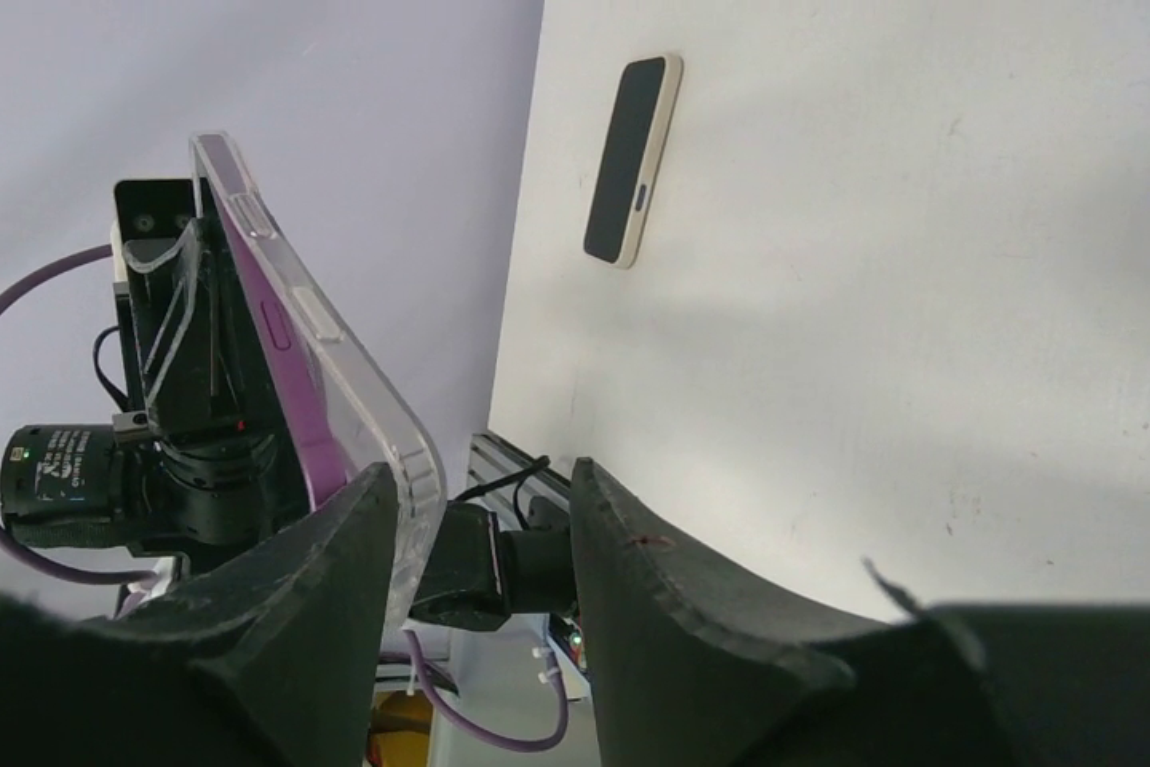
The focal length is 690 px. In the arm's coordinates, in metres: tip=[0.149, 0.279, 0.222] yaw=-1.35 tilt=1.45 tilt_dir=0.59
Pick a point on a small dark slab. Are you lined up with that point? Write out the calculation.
Small dark slab: pixel (630, 160)
Spot straight below the gripper: (1121, 507)
Offset right in the picture ~ -0.238 m
Offset up in the picture ~ 0.283 m
Picture right, in the arm's axes = (cos(yaw), sin(yaw)) = (cos(-1.35), sin(-1.35)) = (0.219, -0.976)
Picture up, in the arm's axes = (-sin(yaw), cos(yaw)) = (0.976, 0.219)
Move = offset right * picture right + offset up * picture up = -0.238 * (0.219, -0.976) + 0.283 * (0.976, 0.219) = (0.224, 0.294) m
Target = tip + move = (0.149, 0.279) + (0.224, 0.294) = (0.373, 0.573) m
Length of the move = sqrt(0.224**2 + 0.294**2) = 0.370 m
Lined up (within 0.02 m)? 0.370 >= 0.02, so no
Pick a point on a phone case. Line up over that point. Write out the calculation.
Phone case: pixel (364, 392)
Spot straight below the gripper: (1121, 507)
Offset right in the picture ~ -0.001 m
Offset up in the picture ~ 0.017 m
Picture right, in the arm's axes = (cos(yaw), sin(yaw)) = (cos(-1.35), sin(-1.35)) = (0.219, -0.976)
Picture up, in the arm's axes = (-sin(yaw), cos(yaw)) = (0.976, 0.219)
Move = offset right * picture right + offset up * picture up = -0.001 * (0.219, -0.976) + 0.017 * (0.976, 0.219) = (0.016, 0.005) m
Target = tip + move = (0.149, 0.279) + (0.016, 0.005) = (0.165, 0.284) m
Length of the move = sqrt(0.016**2 + 0.005**2) = 0.017 m
Lined up before moving (within 0.02 m)? 0.017 < 0.02, so yes
